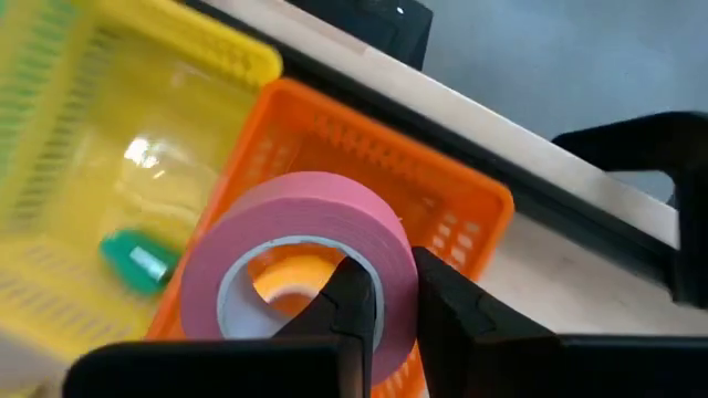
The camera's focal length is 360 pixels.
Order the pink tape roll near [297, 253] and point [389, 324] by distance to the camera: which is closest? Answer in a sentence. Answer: Measured from the camera, the closer of the pink tape roll near [297, 253] and point [389, 324] is point [389, 324].
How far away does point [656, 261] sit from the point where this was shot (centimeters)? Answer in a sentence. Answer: Relative to the camera, point [656, 261] sits at a depth of 18.8 centimeters.
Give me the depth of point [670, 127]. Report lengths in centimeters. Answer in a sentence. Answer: Point [670, 127] sits 18.4 centimeters from the camera.
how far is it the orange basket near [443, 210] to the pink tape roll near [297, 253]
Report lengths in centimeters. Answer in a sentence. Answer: The distance from the orange basket near [443, 210] to the pink tape roll near [297, 253] is 7.9 centimeters.
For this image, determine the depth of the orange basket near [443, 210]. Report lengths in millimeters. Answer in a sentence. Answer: The z-distance from the camera to the orange basket near [443, 210] is 187 millimeters.
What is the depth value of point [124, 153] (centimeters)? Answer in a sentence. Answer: Relative to the camera, point [124, 153] sits at a depth of 19.7 centimeters.
